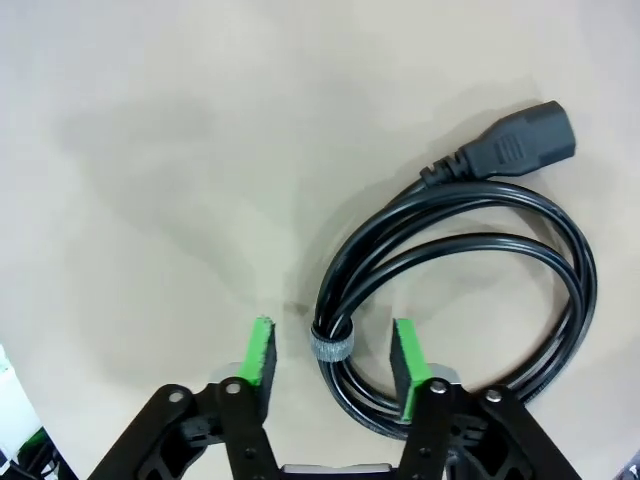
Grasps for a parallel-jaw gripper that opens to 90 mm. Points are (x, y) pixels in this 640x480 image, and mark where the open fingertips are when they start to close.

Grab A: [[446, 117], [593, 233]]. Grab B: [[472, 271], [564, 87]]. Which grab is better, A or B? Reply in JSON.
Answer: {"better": "B", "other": "slips"}

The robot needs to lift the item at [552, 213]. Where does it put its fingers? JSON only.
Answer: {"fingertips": [[522, 305], [582, 168]]}

